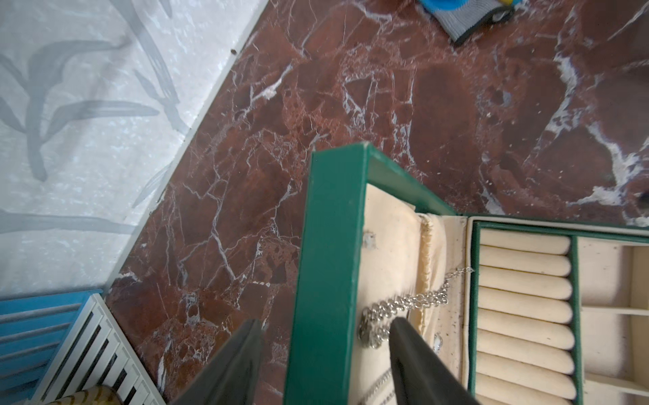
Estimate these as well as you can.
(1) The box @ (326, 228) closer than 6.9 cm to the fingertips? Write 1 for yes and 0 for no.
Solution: 1
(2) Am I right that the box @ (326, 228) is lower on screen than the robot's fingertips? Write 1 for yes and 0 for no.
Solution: 0
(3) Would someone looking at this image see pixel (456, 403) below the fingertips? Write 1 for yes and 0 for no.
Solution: 1
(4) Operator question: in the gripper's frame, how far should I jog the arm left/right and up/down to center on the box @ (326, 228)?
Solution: 0.1 cm to the right; 4.0 cm up
